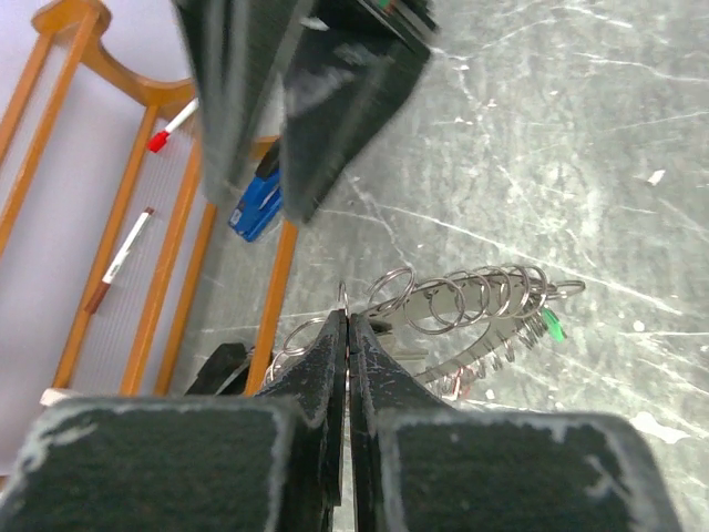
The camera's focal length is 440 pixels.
What distance separates point <312, 53> from the camera? (in cm) -> 14.9
What distance separates point <447, 337> from the camera? (in cm) -> 45.0
What distance separates point <653, 165> from the camera? (in cm) -> 40.4
What distance separates point <319, 379> from the camera? (in cm) -> 8.9
